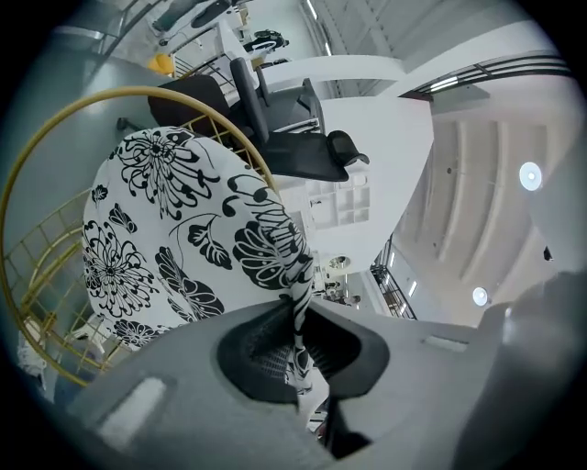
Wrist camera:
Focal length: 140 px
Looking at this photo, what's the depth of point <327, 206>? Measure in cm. 251.0
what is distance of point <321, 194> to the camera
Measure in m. 2.383
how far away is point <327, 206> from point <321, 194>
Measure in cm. 26.9
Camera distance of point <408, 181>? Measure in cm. 222.6
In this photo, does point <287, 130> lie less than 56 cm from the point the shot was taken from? No.
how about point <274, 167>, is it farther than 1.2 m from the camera No.
